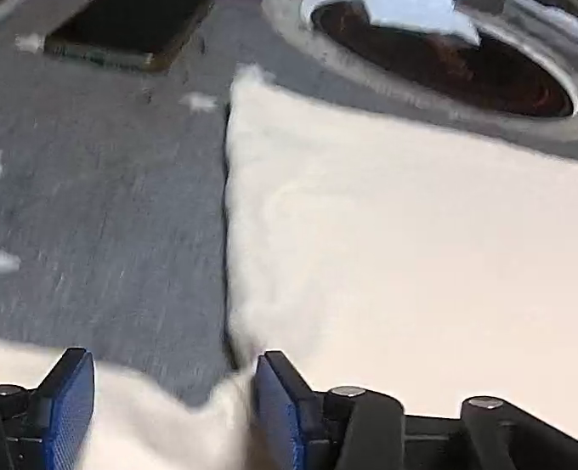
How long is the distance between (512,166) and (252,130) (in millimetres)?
155

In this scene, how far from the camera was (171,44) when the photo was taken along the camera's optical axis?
0.376 m

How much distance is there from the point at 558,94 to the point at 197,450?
466 millimetres

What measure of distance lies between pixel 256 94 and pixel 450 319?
0.511ft

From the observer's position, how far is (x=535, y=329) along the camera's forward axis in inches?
9.56

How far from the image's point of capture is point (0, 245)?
218 mm

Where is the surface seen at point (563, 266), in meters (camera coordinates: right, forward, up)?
(0.133, 0.284, -0.016)

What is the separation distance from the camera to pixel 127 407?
16.6cm

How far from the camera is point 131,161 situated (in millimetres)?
280

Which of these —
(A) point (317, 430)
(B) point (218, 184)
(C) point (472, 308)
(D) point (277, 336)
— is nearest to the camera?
(A) point (317, 430)

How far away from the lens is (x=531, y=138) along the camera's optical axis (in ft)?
1.348

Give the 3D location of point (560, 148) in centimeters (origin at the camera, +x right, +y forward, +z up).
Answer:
(19.2, 41.2, 5.8)

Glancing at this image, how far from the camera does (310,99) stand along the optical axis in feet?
1.220

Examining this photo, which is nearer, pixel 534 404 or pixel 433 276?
pixel 534 404

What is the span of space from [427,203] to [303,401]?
0.645ft

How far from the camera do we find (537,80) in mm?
528

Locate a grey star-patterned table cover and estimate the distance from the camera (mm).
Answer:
[36, 192], 248 mm

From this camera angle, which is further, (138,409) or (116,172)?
(116,172)

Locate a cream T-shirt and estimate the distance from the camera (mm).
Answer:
[469, 258], 269 mm

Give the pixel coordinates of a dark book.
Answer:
(128, 22)
